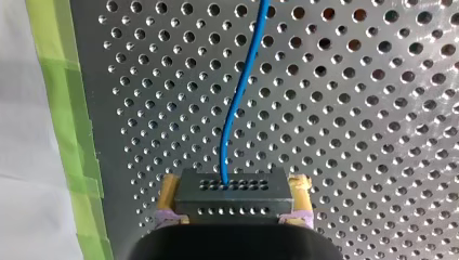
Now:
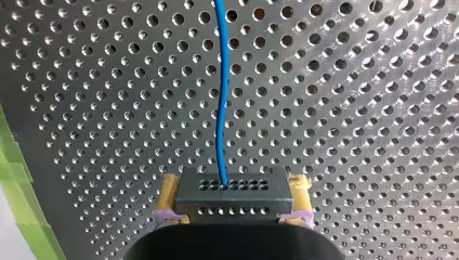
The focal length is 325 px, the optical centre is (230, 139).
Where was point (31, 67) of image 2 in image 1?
[131, 93]
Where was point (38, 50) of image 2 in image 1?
[142, 79]
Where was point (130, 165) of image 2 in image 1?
hidden
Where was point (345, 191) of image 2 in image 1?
[423, 250]
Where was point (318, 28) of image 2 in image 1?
[436, 93]
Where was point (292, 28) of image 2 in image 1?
[408, 90]
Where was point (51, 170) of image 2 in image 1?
[125, 189]
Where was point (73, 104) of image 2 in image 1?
[162, 131]
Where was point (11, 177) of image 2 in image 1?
[82, 189]
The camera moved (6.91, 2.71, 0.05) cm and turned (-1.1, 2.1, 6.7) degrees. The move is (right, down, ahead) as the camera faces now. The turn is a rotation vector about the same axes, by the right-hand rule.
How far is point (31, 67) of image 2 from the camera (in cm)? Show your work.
In image 1: (131, 93)
Lens distortion: small
Without the rotation = (131, 93) rotated by (1.1, -2.1, -6.7) degrees = (112, 99)
Disparity in x = 112 - 31 = 81 px
Pixels from centre = 112 - 230 = -118 px
Depth = (focal length * move right - pixels from centre * move ahead) / disparity = (325 * 6.91 - (-118) * 0.05) / 81 = (2245.75 - (-5.9)) / 81 = 2251.65 / 81 = 27.8 cm
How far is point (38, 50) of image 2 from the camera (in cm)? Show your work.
In image 1: (142, 79)
Lens distortion: small
Without the rotation = (142, 79) rotated by (1.1, -2.1, -6.7) degrees = (122, 83)
Disparity in x = 122 - 38 = 84 px
Pixels from centre = 122 - 230 = -108 px
Depth = (focal length * move right - pixels from centre * move ahead) / disparity = (325 * 6.91 - (-108) * 0.05) / 84 = (2245.75 - (-5.4)) / 84 = 2251.15 / 84 = 26.8 cm
